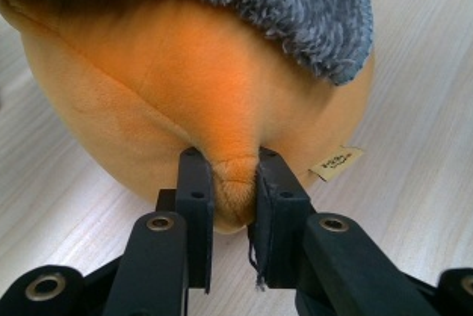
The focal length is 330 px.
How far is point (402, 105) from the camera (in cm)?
19.5
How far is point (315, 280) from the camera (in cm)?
7.1
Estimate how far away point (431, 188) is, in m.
0.165
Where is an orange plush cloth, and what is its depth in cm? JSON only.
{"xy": [165, 77], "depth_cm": 10.7}
